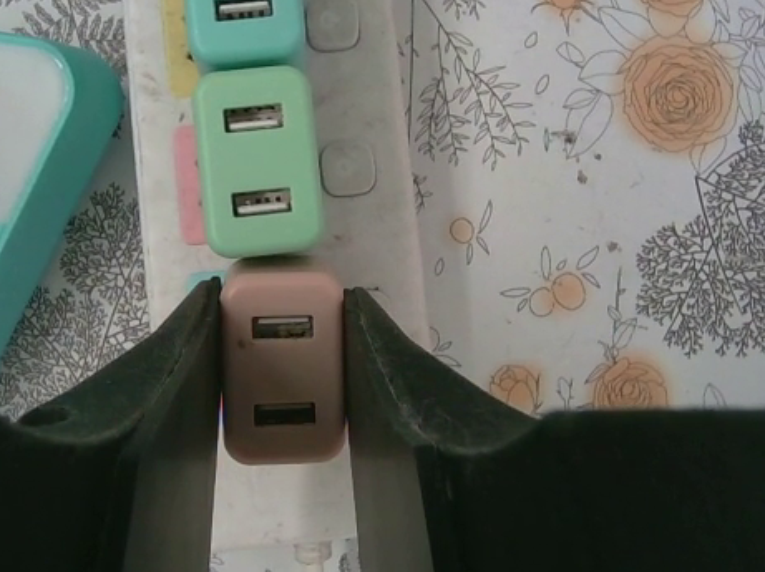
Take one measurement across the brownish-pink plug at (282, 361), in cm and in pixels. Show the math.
Real span ≈ 4.1 cm
Edge pixels: (280, 263), (285, 464)
Span in the image = √((285 - 280)² + (464 - 263)²) = 201 px
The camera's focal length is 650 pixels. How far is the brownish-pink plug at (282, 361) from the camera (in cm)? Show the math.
Depth = focal length · real span / span in the image = 650 · 4.1 / 201 = 13.3 cm
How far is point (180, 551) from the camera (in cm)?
7.8
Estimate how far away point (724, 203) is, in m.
0.224
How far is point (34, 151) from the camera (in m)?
0.173
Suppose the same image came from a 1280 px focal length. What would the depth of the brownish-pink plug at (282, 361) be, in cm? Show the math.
Depth = focal length · real span / span in the image = 1280 · 4.1 / 201 = 26.1 cm
